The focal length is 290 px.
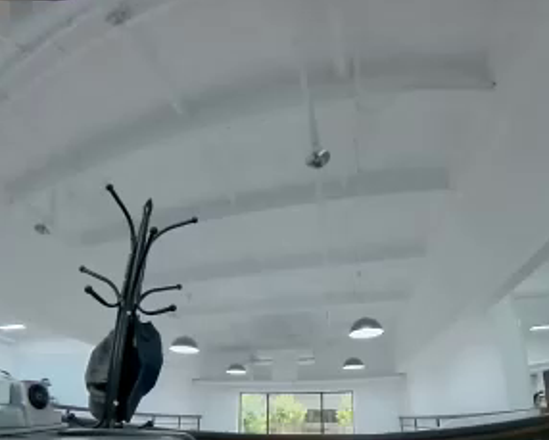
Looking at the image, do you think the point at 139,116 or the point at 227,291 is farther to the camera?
the point at 227,291

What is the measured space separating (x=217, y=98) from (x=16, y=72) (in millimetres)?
2212

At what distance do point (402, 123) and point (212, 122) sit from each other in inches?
86.24

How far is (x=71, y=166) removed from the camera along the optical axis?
11.491 ft

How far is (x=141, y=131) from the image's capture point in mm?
3337

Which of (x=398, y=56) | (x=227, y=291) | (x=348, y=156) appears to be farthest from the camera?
(x=227, y=291)

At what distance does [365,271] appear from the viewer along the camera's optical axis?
5.669 meters

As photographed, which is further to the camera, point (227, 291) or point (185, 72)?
point (227, 291)

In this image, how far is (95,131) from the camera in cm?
322.0

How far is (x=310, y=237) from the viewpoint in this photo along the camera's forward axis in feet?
16.676

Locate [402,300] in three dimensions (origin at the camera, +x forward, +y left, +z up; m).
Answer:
(6.306, -2.958, -1.706)

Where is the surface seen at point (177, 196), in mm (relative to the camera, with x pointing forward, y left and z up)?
(4235, 1412, 379)

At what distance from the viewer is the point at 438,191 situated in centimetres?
429.0

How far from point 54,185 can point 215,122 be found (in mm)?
2564

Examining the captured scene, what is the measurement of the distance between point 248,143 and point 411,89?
6.220ft

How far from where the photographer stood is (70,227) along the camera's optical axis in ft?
14.413

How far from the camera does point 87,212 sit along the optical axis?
4207 mm

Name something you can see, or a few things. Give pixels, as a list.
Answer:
- dark railing (542, 423)
